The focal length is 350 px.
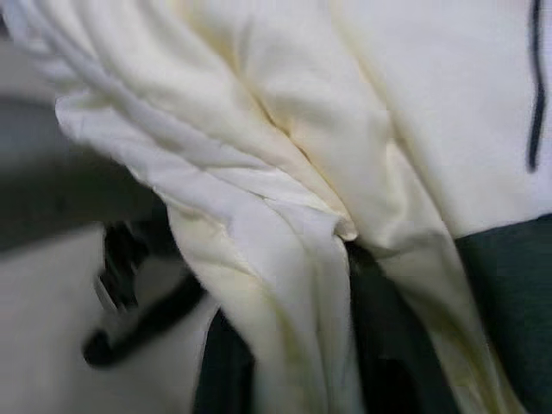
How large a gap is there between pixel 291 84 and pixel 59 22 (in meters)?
0.067

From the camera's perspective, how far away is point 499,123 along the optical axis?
84 millimetres

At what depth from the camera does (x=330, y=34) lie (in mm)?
84

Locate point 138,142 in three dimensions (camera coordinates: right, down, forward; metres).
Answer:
(-0.035, -0.015, 0.089)

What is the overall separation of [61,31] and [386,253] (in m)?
0.104

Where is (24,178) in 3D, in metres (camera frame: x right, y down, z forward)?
(-0.111, -0.011, 0.154)

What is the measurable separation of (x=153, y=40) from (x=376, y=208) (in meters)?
0.067

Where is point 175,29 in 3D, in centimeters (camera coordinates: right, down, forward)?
(-2.4, -4.2, 8.4)

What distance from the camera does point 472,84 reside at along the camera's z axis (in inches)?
3.39

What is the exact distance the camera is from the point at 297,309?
6.1 centimetres

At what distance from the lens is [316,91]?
0.080 meters

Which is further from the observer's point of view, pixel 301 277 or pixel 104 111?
pixel 104 111

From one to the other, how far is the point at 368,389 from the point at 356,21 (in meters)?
0.084

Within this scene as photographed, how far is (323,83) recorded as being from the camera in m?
0.081

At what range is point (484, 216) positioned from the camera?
8.2 centimetres

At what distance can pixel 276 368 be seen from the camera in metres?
0.059

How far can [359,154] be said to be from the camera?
80 millimetres

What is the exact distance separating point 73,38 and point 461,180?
10.7cm
